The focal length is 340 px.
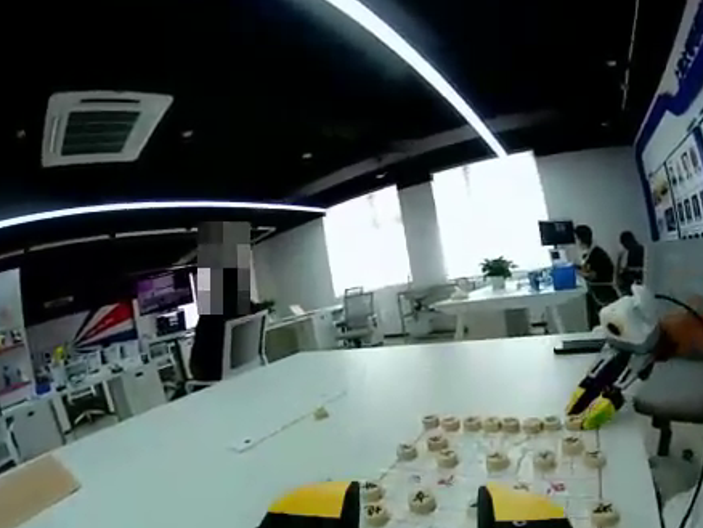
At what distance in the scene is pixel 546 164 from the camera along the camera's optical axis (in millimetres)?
4143

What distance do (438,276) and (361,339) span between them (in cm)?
151.2

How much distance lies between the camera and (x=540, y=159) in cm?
419.2

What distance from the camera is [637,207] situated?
3.31 meters

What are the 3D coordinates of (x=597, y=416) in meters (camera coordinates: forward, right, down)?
(0.298, 0.294, 0.173)

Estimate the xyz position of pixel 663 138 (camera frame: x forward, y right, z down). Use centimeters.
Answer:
(212.7, 290.8, -148.2)

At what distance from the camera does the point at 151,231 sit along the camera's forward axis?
505.6 cm

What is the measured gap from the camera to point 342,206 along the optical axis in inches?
240.98

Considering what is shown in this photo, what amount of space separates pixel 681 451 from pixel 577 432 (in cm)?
125.8

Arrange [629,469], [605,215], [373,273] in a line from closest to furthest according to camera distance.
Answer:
[629,469], [605,215], [373,273]

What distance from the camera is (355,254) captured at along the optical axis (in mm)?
5956

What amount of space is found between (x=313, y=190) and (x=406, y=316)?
2.43 meters

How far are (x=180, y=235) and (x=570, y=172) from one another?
640.0cm

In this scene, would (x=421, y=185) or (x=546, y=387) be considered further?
(x=421, y=185)

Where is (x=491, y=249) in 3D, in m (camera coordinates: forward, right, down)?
(4.549, 1.972, -0.253)

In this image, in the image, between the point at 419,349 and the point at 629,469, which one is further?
the point at 419,349

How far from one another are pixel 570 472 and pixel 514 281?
10.329 feet

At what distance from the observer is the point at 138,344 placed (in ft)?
14.86

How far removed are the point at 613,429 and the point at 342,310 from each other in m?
4.59

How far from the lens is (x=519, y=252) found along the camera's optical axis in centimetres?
432.3

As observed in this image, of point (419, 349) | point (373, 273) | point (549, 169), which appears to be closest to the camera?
point (419, 349)

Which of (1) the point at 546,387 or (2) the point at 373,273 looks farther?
(2) the point at 373,273

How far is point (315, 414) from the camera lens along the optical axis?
1.931ft
